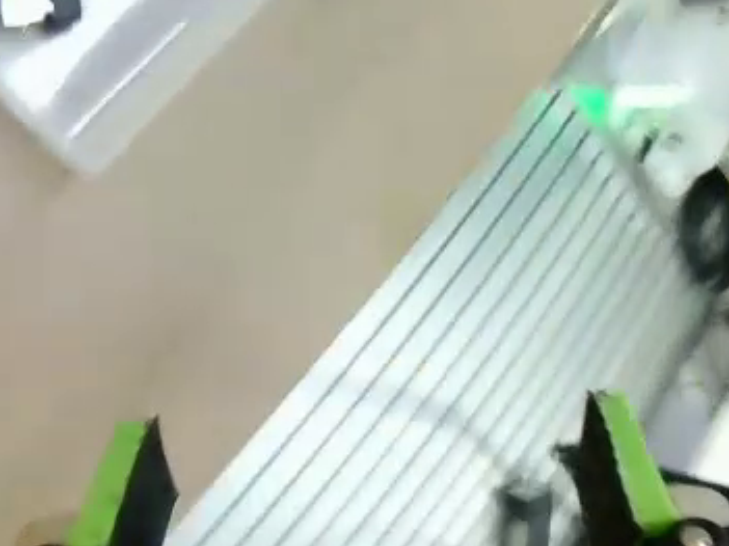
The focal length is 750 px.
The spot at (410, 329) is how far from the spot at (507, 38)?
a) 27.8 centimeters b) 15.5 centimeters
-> a
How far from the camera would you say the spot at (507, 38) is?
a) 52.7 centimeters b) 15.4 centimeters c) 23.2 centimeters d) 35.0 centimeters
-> a
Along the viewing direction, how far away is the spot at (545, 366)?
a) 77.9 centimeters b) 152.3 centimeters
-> a
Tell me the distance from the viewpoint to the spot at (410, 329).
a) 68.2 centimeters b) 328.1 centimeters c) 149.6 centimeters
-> a
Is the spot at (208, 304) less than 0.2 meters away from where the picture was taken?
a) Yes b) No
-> b
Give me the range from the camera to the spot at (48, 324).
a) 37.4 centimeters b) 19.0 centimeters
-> a
